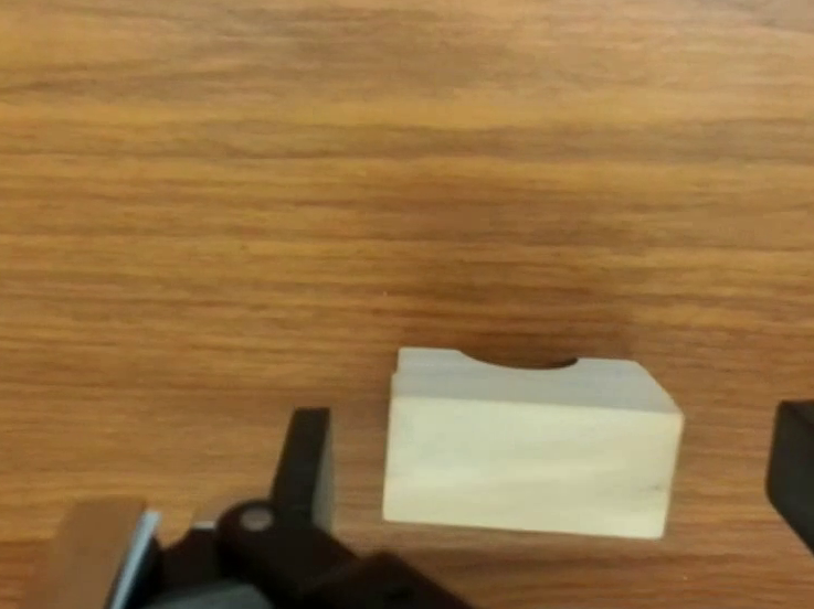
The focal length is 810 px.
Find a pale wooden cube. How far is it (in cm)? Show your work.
Pixel: (534, 450)
Opposite edges: (389, 433), (676, 452)
Span in the image = sqrt((676 - 389)^2 + (452 - 433)^2) = 288 px
Real span: about 6.1 cm
Depth = focal length * real span / span in the image = 810 * 6.1 / 288 = 17.2 cm
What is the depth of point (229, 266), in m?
0.210
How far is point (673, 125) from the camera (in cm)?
20.0
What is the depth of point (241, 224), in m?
0.207
